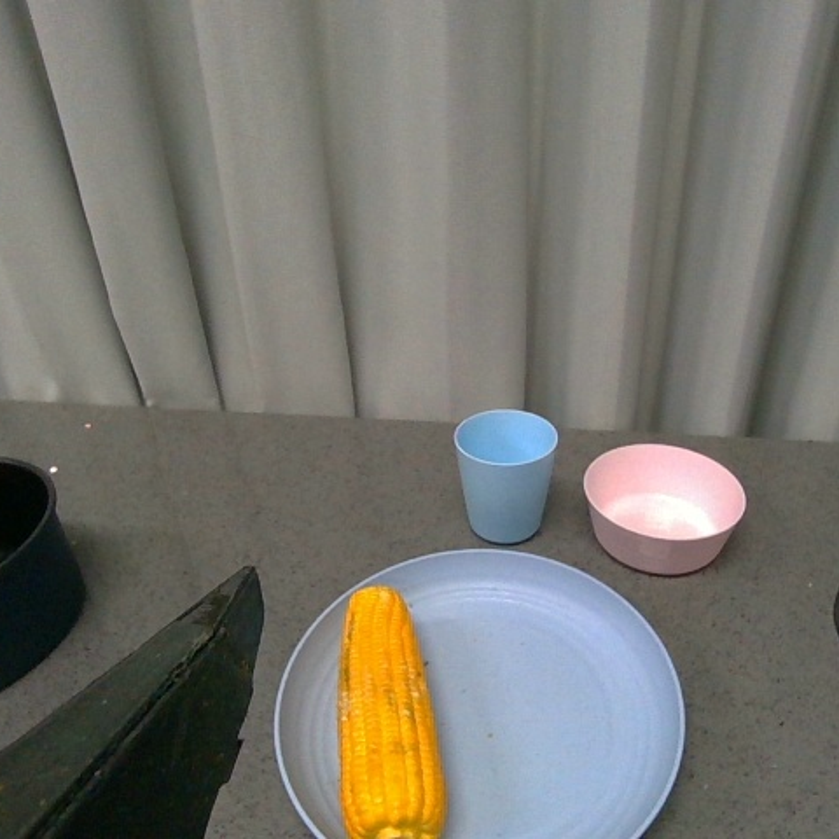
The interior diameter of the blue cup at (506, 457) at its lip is 3 inches.
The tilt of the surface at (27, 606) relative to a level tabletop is 85 degrees.
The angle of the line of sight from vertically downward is 60 degrees.
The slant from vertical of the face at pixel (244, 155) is 3 degrees.
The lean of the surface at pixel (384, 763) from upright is 85 degrees.
